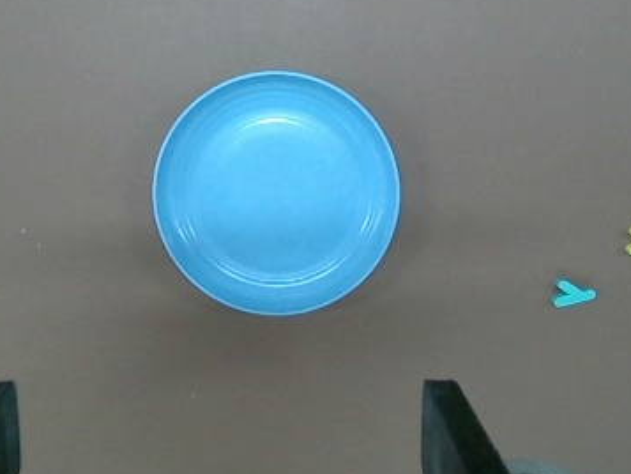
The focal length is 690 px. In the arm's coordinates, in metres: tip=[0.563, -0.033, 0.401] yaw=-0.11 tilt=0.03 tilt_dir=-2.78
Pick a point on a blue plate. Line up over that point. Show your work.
Blue plate: at (278, 186)
Going straight down, the gripper lands at: (267, 162)
Error right in the picture: about 0.009 m
Error up in the picture: about -0.020 m
Picture right, in the arm's axes = (cos(yaw), sin(yaw)) = (cos(-0.11), sin(-0.11)) = (0.994, -0.110)
Picture up, in the arm's axes = (-sin(yaw), cos(yaw)) = (0.110, 0.994)
Move = error right * picture right + error up * picture up = 0.009 * (0.994, -0.110) + (-0.020) * (0.110, 0.994) = (0.007, -0.021) m
Target = tip + move = (0.563, -0.033) + (0.007, -0.021) = (0.570, -0.054) m
Distance to move = sqrt(0.007^2 + (-0.021)^2) = 0.022 m
Already lined up (within 0.02 m)? 0.022 >= 0.02, so no
